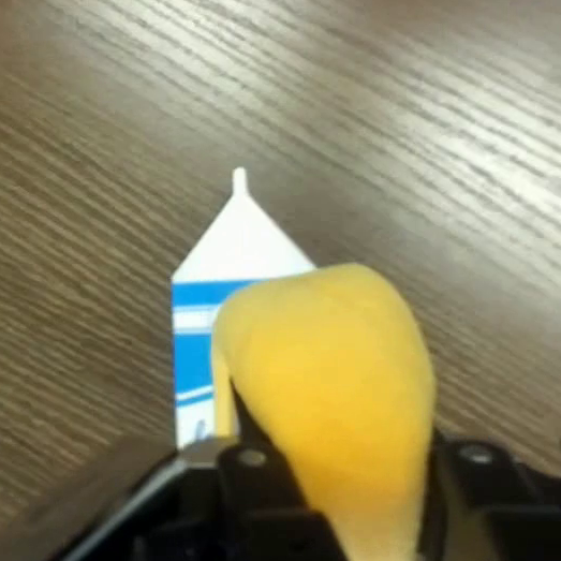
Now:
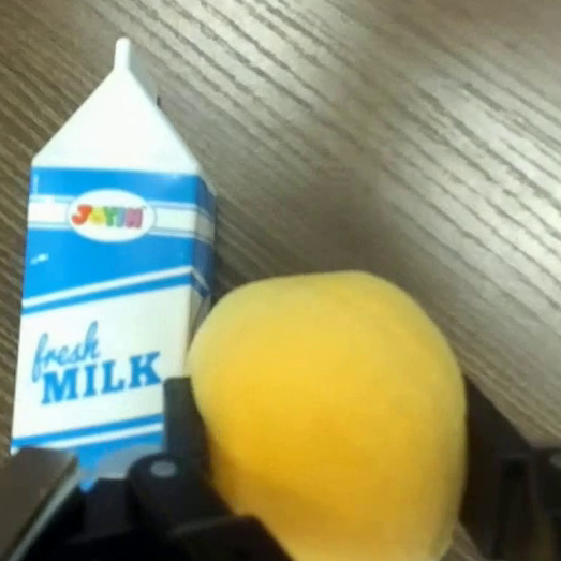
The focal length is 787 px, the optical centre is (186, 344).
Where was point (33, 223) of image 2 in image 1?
[181, 329]
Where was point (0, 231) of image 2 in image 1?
[123, 323]
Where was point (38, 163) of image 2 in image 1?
[178, 278]
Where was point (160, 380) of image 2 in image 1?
hidden
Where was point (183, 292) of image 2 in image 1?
hidden
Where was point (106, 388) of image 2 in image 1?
hidden
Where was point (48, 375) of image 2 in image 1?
hidden
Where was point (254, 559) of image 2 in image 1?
on the gripper
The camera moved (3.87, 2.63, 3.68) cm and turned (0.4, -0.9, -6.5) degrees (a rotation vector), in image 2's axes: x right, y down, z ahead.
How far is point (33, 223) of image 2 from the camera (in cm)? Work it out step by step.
In image 1: (181, 329)
Lens distortion: small
With the camera's turn undone = (181, 329) rotated by (-0.4, 0.9, 6.5) degrees = (195, 335)
Disparity in x = 195 - 33 = 162 px
Pixels from centre = 195 - 186 = 9 px
Depth = (focal length * move right - pixels from centre * move ahead) / disparity = (787 * 3.87 - 9 * 3.68) / 162 = (3045.69 - 33.12) / 162 = 3012.57 / 162 = 18.6 cm
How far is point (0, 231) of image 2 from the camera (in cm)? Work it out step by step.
In image 1: (123, 323)
Lens distortion: small
With the camera's turn undone = (123, 323) rotated by (-0.4, 0.9, 6.5) degrees = (138, 322)
Disparity in x = 138 - 0 = 138 px
Pixels from centre = 138 - 186 = -48 px
Depth = (focal length * move right - pixels from centre * move ahead) / disparity = (787 * 3.87 - (-48) * 3.68) / 138 = (3045.69 - (-176.64)) / 138 = 3222.33 / 138 = 23.4 cm
